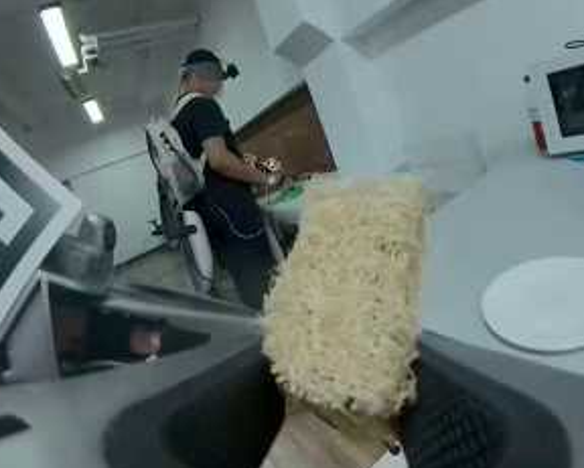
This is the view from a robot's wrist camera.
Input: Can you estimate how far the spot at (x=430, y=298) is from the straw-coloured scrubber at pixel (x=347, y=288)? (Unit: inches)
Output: 12.7 in
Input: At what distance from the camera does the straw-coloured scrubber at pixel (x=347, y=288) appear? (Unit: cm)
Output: 10.0 cm
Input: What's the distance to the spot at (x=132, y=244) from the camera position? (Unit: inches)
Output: 204.9 in
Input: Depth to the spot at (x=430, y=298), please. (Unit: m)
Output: 0.373 m
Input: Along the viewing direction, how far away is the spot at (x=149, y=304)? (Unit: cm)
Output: 14.0 cm
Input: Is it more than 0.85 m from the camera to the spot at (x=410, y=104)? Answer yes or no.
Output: Yes
